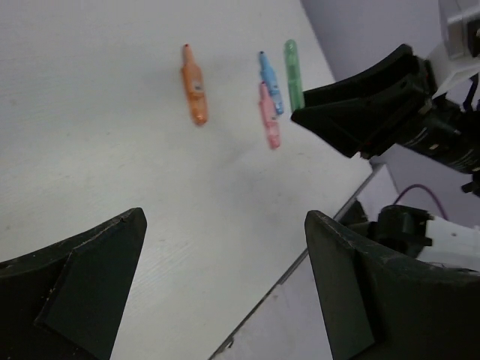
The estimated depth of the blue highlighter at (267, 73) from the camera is 0.510 metres.
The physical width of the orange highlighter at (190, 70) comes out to 0.026 metres.
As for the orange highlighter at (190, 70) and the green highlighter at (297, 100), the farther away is the orange highlighter.
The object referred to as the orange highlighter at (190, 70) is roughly 0.117 metres long.
